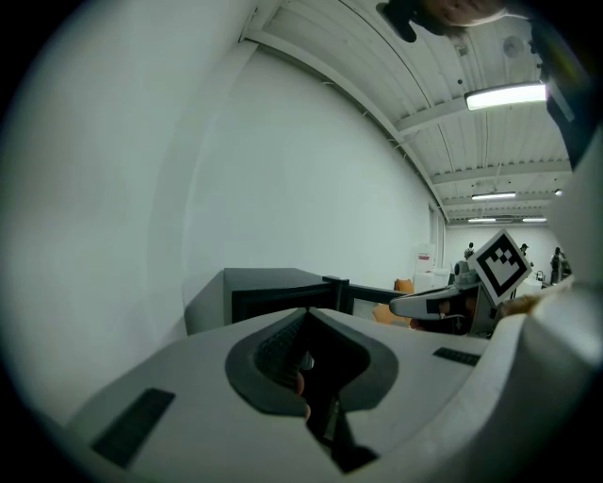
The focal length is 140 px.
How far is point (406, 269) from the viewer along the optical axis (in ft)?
5.84

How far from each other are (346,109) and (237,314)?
176.2cm

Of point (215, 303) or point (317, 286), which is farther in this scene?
point (215, 303)

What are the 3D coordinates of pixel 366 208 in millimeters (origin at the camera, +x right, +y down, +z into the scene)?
(540, -275, 1182)

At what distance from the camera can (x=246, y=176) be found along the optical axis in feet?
2.12

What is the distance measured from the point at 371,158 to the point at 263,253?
140.3cm

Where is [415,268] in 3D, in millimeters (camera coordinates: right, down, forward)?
(1794, 475, 1958)

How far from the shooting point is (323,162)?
917 millimetres

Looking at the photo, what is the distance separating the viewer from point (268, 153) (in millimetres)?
702

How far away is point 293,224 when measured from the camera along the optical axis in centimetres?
79.4

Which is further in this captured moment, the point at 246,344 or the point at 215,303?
the point at 215,303

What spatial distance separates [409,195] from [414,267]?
1154 mm

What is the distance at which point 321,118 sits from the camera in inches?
36.12

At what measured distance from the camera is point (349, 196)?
1054 millimetres

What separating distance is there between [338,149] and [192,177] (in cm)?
101.5

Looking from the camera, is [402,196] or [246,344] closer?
[246,344]

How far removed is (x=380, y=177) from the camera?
135.2 centimetres
